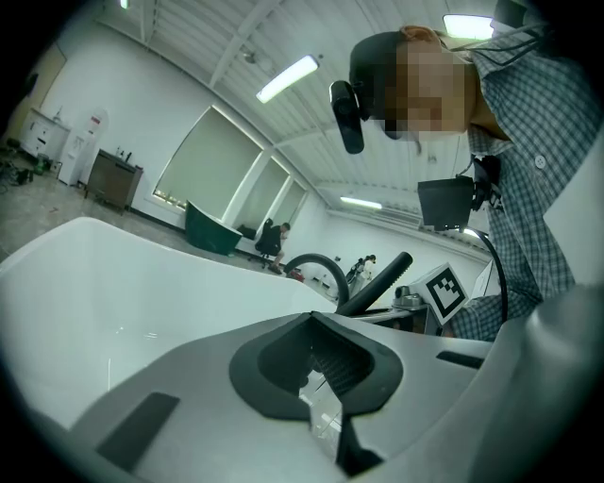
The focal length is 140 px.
Work out which of pixel (x=418, y=153) and pixel (x=407, y=301) is closer to the camera.
(a) pixel (x=407, y=301)
(b) pixel (x=418, y=153)
(a) pixel (x=407, y=301)
What's the depth to pixel (x=314, y=147)?
(a) 3.02 metres
(b) 1.64 metres
(a) 3.02 metres
Please tell me the depth of pixel (x=331, y=115) as seen from the camera.
(a) 7.04 metres
(b) 3.75 metres
(c) 13.22 metres
(d) 2.00 metres
(d) 2.00 metres
If you stretched a string from pixel (x=305, y=185) straight to pixel (x=288, y=111), how long would it be?
(a) 4.21 metres
(b) 7.25 metres
(c) 1.42 metres
(d) 2.44 metres
(d) 2.44 metres
I'd like the distance from the camera to pixel (x=305, y=185).
(a) 4.55 metres
(b) 2.64 metres
(a) 4.55 metres
whats closer to the camera pixel (x=257, y=200) or pixel (x=288, y=111)
(a) pixel (x=288, y=111)
(b) pixel (x=257, y=200)
(a) pixel (x=288, y=111)
